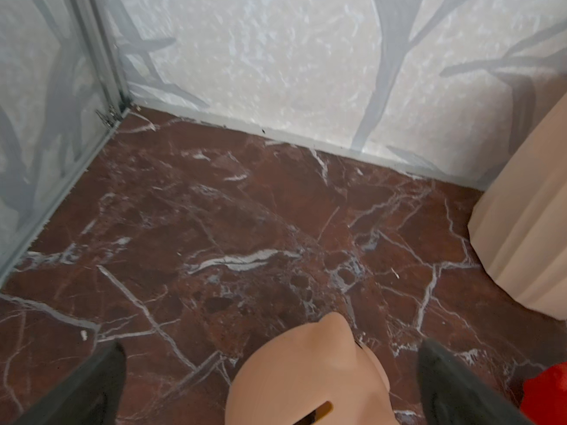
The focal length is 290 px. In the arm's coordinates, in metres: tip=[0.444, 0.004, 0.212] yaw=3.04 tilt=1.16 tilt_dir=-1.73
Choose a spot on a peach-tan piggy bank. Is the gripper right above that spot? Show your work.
Peach-tan piggy bank: pixel (309, 391)
Spot straight below the gripper: (243, 400)
Error right in the image ≈ 0.038 m
Error up in the image ≈ 0.002 m
Image right, in the arm's axes = (cos(yaw), sin(yaw)) = (cos(3.04), sin(3.04)) = (-0.995, 0.101)
Image up, in the arm's axes = (-sin(yaw), cos(yaw)) = (-0.101, -0.995)
Move = error right * image right + error up * image up = 0.038 * (-0.995, 0.101) + 0.002 * (-0.101, -0.995) = (-0.038, 0.002) m
Target = tip + move = (0.444, 0.004) + (-0.038, 0.002) = (0.406, 0.006) m
Length of the move = sqrt((-0.038)^2 + 0.002^2) = 0.038 m
Lined up (within 0.02 m)? 0.038 >= 0.02, so no
